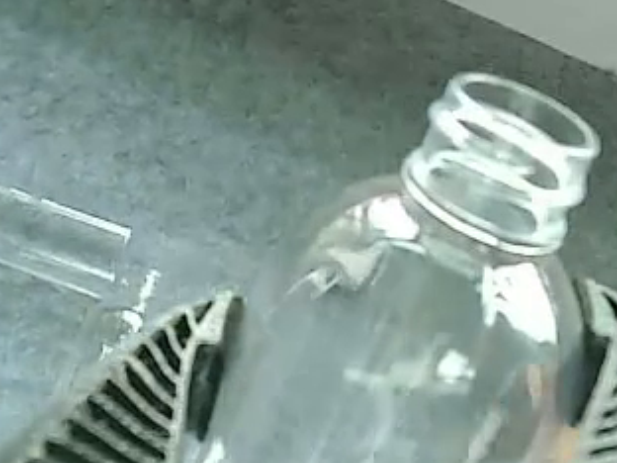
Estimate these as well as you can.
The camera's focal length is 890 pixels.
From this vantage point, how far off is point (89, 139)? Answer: about 481 mm
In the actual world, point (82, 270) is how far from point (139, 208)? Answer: about 43 mm
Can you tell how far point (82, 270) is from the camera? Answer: about 441 mm
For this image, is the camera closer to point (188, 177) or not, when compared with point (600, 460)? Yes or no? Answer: no
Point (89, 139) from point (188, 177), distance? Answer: about 57 mm
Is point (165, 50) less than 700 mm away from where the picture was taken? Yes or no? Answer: yes
